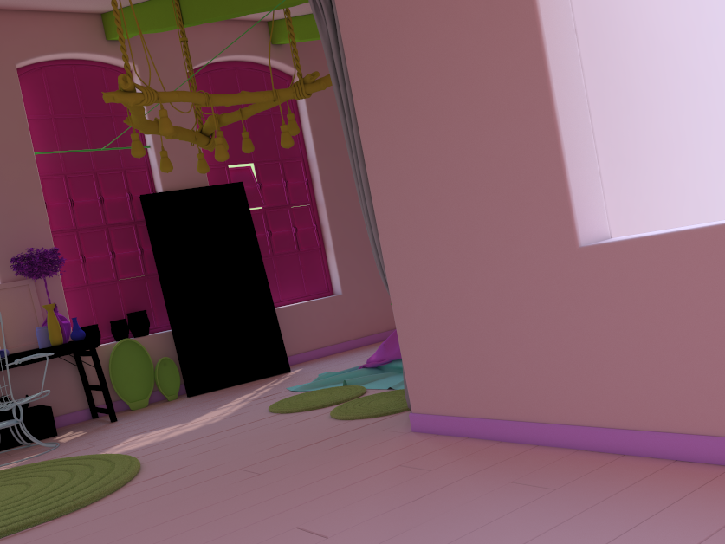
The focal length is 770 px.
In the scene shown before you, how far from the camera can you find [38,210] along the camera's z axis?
775 centimetres

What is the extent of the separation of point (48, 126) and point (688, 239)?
6995mm

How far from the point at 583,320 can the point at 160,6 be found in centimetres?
535

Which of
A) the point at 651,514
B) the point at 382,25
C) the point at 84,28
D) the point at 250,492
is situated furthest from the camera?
the point at 84,28

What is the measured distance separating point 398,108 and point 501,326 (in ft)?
4.29

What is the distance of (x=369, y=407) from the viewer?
212 inches

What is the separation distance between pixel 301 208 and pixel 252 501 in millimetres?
6369

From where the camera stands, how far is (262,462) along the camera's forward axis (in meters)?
4.46

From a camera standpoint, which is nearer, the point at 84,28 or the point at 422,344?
the point at 422,344

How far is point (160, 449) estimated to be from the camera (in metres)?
5.47

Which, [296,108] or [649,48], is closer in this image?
[649,48]

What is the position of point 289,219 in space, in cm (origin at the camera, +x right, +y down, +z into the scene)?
(-90, -65, 962)

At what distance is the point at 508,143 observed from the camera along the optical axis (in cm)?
358

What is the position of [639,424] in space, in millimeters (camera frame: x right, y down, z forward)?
(1182, 648, 3213)

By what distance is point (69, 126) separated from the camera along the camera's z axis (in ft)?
27.0

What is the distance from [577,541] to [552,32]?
2134 mm

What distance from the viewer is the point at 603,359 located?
10.9 ft

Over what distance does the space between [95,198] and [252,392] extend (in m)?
2.75

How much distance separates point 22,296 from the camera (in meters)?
7.51

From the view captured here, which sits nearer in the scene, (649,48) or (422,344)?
(649,48)

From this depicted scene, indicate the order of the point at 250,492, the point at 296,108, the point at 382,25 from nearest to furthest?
the point at 250,492
the point at 382,25
the point at 296,108

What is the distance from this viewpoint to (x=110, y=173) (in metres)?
8.41

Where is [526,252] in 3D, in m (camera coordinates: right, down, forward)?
(0.77, -0.09, 3.59)
